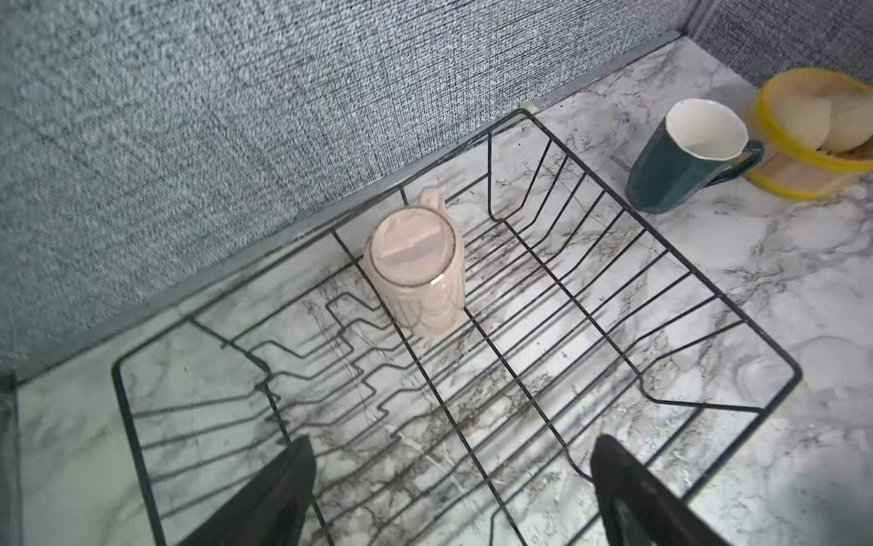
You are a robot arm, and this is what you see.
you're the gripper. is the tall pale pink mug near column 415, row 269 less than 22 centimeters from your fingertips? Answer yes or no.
Yes
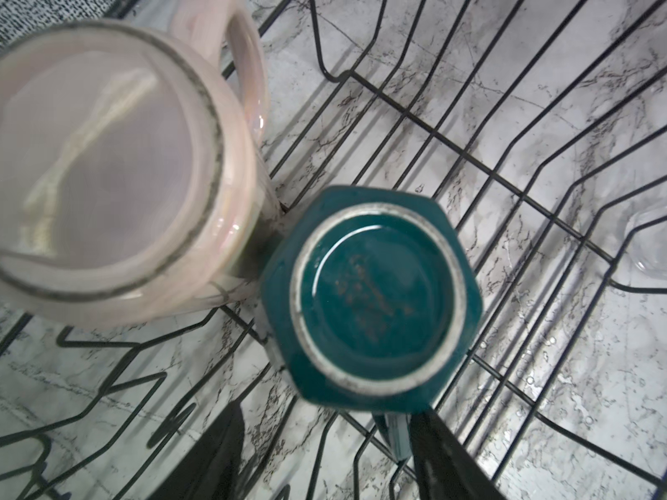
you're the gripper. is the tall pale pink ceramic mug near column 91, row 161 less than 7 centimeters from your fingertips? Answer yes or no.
No
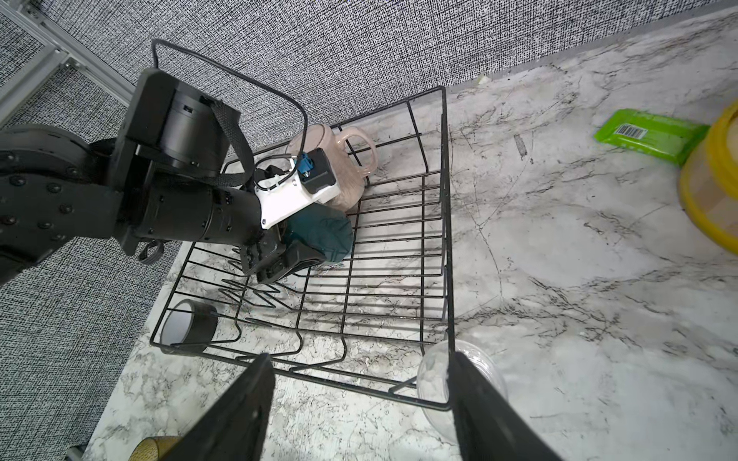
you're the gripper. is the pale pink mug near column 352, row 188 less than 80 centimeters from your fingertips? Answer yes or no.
Yes
